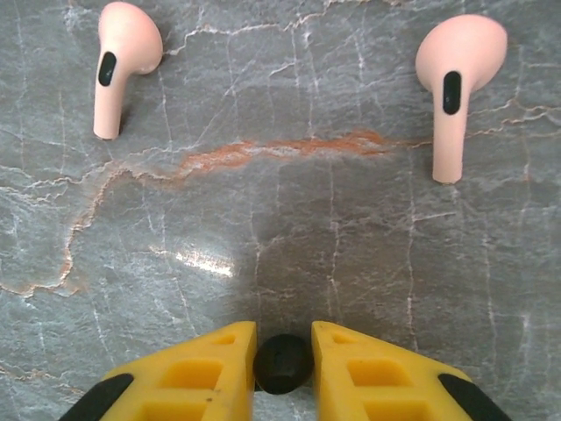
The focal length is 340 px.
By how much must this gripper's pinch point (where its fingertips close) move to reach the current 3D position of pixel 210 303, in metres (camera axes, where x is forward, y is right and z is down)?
(0.004, -0.021, -0.008)

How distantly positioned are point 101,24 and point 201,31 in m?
0.023

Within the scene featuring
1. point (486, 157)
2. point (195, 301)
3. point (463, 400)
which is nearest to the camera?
point (463, 400)

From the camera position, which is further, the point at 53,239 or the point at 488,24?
the point at 53,239

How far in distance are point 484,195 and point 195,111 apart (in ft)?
0.238

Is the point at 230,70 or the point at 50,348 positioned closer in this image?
the point at 230,70

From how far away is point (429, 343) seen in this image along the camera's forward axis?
86mm

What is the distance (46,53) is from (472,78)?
107 millimetres

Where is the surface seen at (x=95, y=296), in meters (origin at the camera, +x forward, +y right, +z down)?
(0.105, -0.058, 0.028)

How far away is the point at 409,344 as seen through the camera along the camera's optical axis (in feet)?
0.287

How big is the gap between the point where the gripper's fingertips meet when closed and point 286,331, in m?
0.001

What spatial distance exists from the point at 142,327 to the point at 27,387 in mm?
55

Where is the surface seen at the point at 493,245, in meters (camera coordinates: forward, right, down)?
(0.079, 0.049, 0.009)

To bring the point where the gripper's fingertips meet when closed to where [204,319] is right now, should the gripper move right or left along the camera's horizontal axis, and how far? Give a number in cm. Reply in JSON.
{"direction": "left", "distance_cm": 2.3}

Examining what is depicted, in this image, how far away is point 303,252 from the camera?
8.9 cm

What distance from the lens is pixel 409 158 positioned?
0.079 metres

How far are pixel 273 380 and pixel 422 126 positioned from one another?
6.8 centimetres

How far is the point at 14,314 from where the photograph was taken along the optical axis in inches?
4.46

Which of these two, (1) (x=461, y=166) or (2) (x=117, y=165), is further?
(2) (x=117, y=165)

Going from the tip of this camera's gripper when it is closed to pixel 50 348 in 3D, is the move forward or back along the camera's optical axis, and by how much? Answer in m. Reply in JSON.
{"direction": "forward", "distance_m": 0.020}

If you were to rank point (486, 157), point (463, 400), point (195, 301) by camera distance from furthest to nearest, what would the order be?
1. point (195, 301)
2. point (486, 157)
3. point (463, 400)

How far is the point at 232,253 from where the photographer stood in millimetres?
93

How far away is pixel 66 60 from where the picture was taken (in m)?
0.093

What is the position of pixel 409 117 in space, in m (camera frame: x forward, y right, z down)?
(0.078, 0.029, -0.021)

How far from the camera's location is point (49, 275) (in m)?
0.107

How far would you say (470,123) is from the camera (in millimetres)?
76

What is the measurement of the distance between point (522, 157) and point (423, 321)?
4.5 cm
